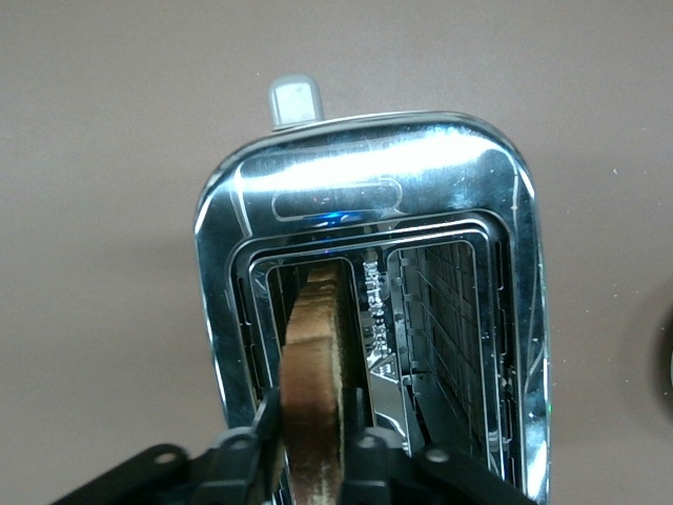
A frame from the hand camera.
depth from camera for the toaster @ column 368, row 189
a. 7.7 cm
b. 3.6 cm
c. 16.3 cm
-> c
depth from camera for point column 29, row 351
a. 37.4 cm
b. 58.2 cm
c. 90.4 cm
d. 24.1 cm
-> a
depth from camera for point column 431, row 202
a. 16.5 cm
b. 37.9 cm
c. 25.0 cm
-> a
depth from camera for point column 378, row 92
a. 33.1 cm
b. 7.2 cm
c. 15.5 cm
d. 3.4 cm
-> a
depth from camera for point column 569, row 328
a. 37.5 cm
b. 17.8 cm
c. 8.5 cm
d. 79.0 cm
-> a
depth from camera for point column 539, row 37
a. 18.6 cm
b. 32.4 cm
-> b
